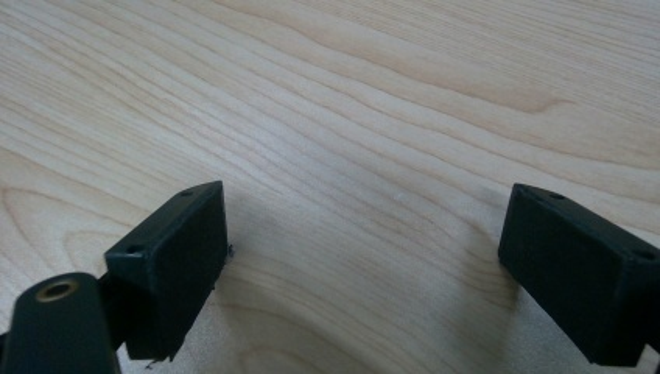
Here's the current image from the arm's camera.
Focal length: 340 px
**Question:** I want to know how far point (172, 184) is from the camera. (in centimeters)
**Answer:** 11.3

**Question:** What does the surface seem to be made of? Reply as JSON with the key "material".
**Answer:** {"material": "wood or wood-effect laminate"}

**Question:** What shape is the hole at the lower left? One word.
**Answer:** Round

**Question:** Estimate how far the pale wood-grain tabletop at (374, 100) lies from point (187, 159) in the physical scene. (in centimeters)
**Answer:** 7.1

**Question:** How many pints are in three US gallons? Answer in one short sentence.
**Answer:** There are 24 US pints in three US gallons.

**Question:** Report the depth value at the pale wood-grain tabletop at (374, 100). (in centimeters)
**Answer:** 12.8

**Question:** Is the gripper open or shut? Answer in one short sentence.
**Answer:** The gripper is open.

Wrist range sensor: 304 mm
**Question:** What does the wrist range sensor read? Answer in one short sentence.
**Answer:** The wrist range sensor reads 304 mm.

